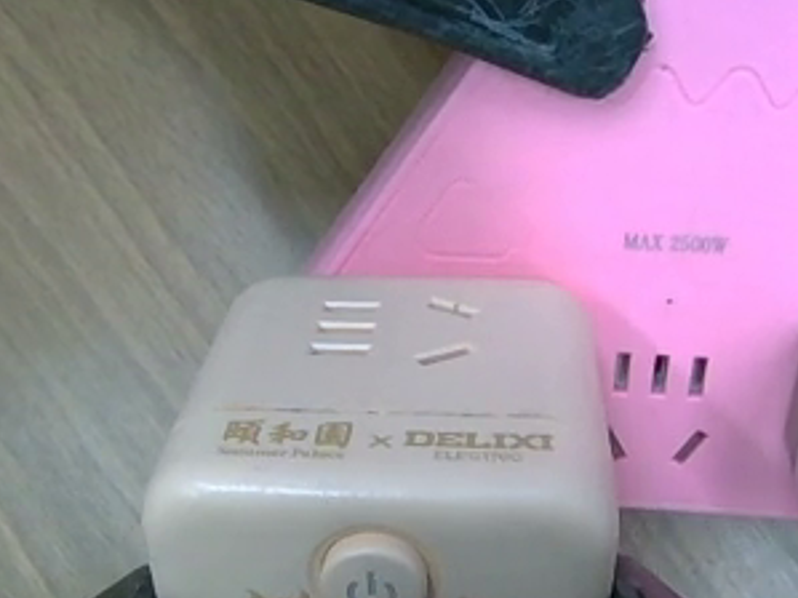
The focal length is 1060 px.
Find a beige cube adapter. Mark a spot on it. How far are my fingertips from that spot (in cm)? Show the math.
Where the fingertips would meet: at (389, 585), depth ≈ 14.9 cm
Beige cube adapter: at (382, 505), depth ≈ 12.0 cm
Forward = object depth - fingertip depth = 12.0 - 14.9 = -2.9 cm
Right of the fingertips ≈ 0.0 cm
Down from the fingertips ≈ -1.3 cm
Distance = √(forward² + right² + down²) = √((-2.9)² + 0.0² + (-1.3)²) = 3.2 cm
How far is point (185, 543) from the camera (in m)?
0.124
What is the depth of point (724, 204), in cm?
15.2
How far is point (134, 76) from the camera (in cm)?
22.8
